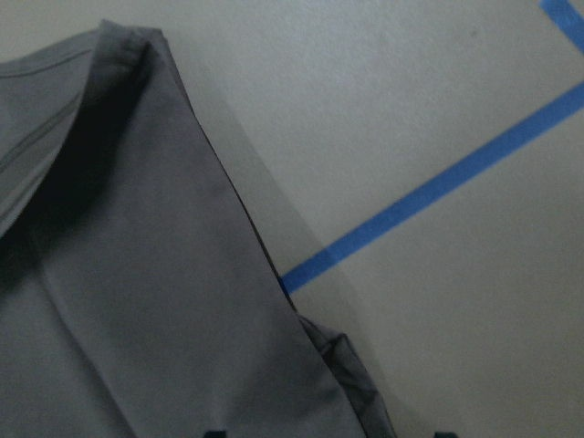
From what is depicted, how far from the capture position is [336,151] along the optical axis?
20.4 centimetres

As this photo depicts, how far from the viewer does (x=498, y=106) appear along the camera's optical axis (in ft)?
0.607

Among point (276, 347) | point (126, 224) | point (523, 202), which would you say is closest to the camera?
point (523, 202)

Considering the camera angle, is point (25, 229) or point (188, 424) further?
point (25, 229)

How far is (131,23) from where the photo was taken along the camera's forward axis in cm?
24.4

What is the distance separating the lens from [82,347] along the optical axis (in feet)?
0.748

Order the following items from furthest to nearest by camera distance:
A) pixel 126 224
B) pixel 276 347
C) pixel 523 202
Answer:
pixel 126 224 → pixel 276 347 → pixel 523 202

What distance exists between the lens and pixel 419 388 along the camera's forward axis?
0.184 metres

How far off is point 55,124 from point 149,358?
0.471 feet

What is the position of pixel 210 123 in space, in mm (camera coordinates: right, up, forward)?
(-44, 50, 224)

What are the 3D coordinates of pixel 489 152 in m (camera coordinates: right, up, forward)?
(0.086, 0.028, 0.184)

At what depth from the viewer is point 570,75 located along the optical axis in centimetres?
17.8

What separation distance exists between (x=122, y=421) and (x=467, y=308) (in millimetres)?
180

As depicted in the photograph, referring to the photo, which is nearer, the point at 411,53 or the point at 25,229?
the point at 411,53

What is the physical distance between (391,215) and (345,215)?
0.85 inches

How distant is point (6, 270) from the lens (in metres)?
0.246

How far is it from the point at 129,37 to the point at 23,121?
0.084 metres

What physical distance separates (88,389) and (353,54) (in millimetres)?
221

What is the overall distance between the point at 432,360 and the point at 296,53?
0.161 m

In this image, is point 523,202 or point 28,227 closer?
point 523,202

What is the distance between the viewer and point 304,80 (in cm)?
21.2

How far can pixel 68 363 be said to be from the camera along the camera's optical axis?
9.04 inches

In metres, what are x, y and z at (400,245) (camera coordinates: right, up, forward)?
(0.049, -0.013, 0.192)
